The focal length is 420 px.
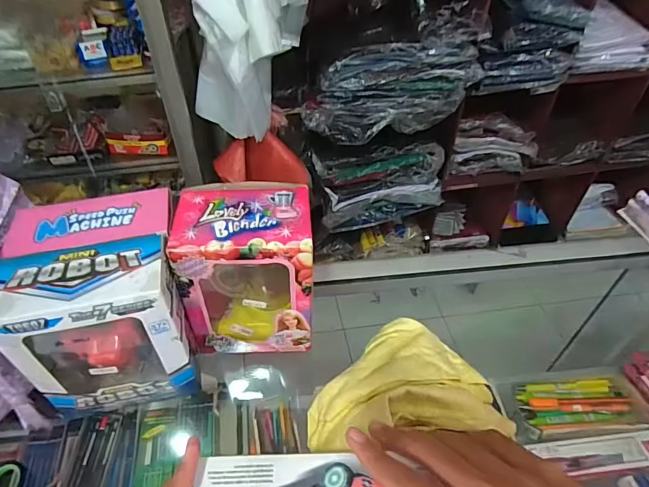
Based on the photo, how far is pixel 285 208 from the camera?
335 millimetres

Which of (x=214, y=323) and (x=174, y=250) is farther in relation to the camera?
(x=214, y=323)

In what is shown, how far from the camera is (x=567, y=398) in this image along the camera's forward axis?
58.5 centimetres

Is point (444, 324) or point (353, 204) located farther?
point (444, 324)

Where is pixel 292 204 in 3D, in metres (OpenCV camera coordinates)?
(-0.027, -0.031, 0.339)

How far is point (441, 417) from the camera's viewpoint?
328mm

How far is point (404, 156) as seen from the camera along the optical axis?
1206 millimetres

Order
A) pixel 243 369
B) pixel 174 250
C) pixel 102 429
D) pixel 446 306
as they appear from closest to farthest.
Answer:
pixel 174 250, pixel 102 429, pixel 243 369, pixel 446 306

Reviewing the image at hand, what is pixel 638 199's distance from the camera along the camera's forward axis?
1.714 feet

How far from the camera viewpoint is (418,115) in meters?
1.086

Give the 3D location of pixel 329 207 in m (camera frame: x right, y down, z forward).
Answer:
(0.009, -0.105, 1.228)

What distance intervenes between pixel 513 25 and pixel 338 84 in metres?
0.416

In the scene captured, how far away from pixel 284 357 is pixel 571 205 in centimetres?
113.9

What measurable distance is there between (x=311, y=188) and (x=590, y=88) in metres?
1.067

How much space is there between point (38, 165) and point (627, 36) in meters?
1.522

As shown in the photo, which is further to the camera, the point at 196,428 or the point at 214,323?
the point at 196,428

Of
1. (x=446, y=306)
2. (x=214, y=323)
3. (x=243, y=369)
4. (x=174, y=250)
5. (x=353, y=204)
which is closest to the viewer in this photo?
(x=174, y=250)

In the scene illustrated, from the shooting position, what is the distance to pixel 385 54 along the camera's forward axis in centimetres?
97.1

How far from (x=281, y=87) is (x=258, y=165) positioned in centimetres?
20.7

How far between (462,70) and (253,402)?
88.7cm

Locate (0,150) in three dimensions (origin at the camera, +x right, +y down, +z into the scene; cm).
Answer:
(-85.4, -24.7, 102.4)

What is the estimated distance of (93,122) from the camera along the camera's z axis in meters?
1.019

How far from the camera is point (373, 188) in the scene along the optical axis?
1.244 meters
